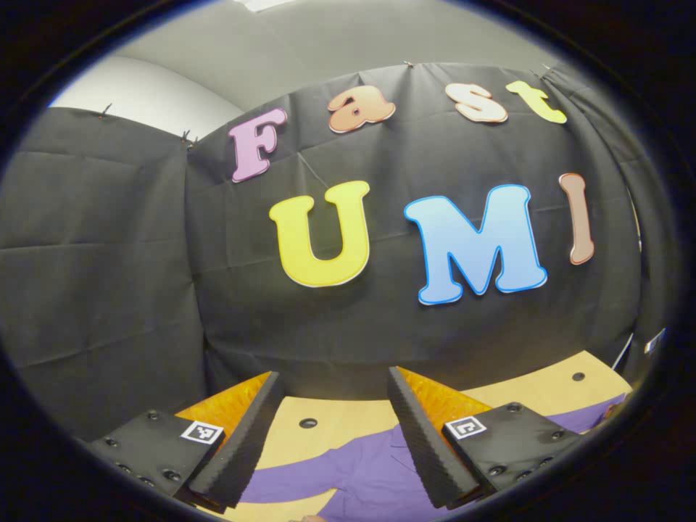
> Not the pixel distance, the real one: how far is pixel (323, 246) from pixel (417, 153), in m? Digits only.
0.480
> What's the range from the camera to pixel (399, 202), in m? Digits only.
0.690
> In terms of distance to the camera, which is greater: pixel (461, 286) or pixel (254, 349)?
pixel (254, 349)
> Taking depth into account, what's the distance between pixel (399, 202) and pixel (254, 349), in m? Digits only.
0.839
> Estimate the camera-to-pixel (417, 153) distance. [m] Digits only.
0.666
